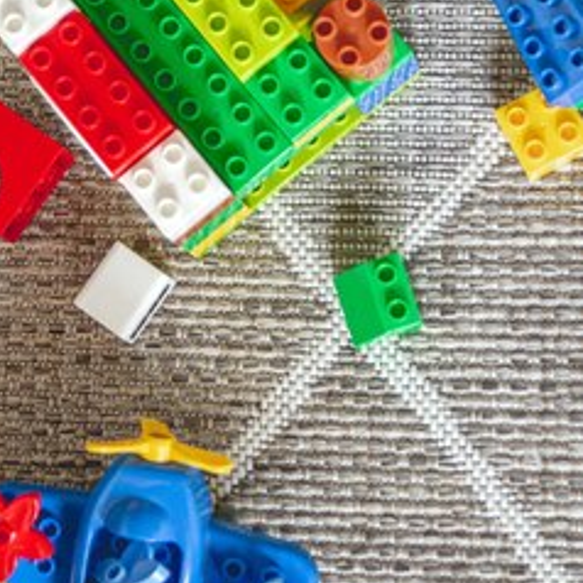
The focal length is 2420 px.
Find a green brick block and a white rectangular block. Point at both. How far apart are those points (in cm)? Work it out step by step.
Green brick block: at (170, 57), depth ≈ 101.8 cm
White rectangular block: at (175, 187), depth ≈ 99.5 cm
Gap in the image plane ≈ 5.2 cm
Depth gap = 101.8 - 99.5 = 2.3 cm
Distance = √(gap in the image plane² + depth gap²) = √(5.2² + 2.3²) = 5.7 cm
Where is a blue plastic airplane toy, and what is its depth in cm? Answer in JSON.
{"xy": [145, 569], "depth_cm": 94.9}
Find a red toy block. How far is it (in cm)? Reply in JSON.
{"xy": [96, 94], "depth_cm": 100.9}
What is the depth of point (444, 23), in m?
1.051
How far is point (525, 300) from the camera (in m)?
1.033
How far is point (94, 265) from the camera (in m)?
1.061
